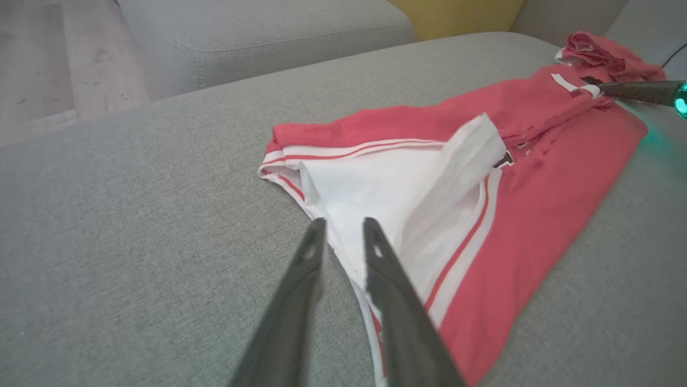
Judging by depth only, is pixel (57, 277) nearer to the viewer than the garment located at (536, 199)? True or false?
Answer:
True
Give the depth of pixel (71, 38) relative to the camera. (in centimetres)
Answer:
It's about 106.6 cm away.
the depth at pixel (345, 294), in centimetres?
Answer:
That's 14.4 cm.
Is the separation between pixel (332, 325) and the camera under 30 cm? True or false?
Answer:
True
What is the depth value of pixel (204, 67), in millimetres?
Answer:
Pixel (204, 67) sits about 413 mm away.
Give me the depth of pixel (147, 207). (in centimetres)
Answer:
16.6 cm.
